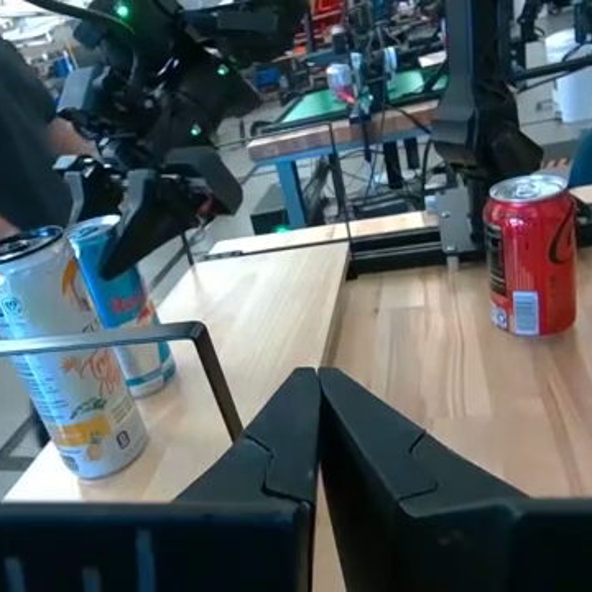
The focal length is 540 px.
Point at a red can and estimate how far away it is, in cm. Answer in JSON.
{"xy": [531, 206], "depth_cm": 38.1}
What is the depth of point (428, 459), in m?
0.067
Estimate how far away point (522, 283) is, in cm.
41.0
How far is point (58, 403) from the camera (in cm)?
32.2
